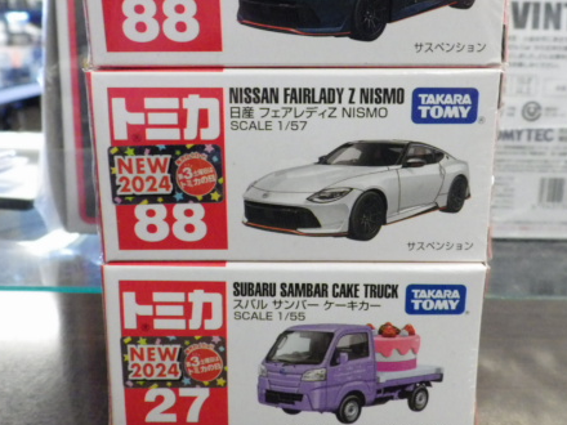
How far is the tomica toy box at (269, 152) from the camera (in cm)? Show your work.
Opposite edges: (94, 165), (494, 165)
Actual span: about 9.3 cm
Span in pixels = 494 - 94 = 400 px
Focal length: about 600 px
Depth = focal length * actual span / span in pixels = 600 * 9.3 / 400 = 13.9 cm
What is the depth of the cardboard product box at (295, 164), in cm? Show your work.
Opposite edges: (93, 166), (494, 164)
Actual span: about 9.3 cm
Span in pixels = sqrt((494 - 93)^2 + (166 - 164)^2) = 401 px
Depth = focal length * actual span / span in pixels = 600 * 9.3 / 401 = 13.9 cm
